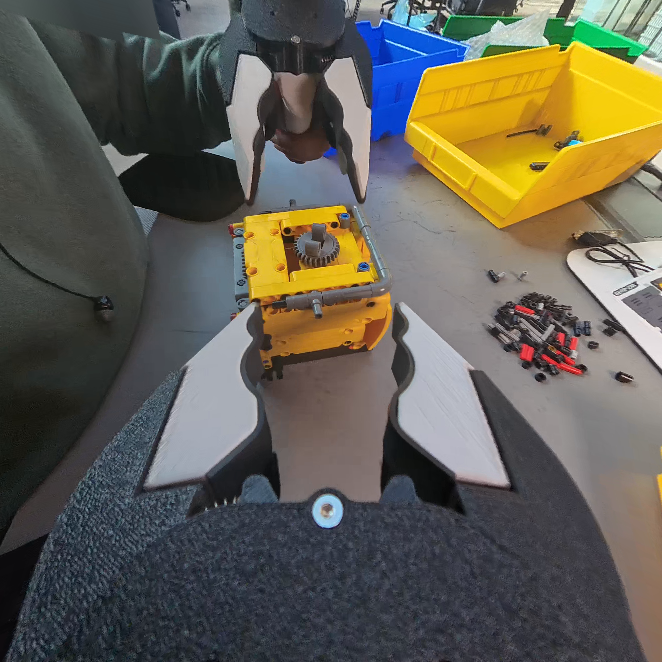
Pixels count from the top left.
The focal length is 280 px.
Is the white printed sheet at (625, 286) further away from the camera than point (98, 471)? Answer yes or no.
Yes.
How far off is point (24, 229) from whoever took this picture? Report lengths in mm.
Close to 175 mm.
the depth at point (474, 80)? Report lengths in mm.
It's about 387 mm away.
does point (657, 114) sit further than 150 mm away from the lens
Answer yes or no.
Yes.
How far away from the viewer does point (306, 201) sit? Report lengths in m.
Approximately 0.376 m.
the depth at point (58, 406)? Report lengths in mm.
Estimated at 192 mm.
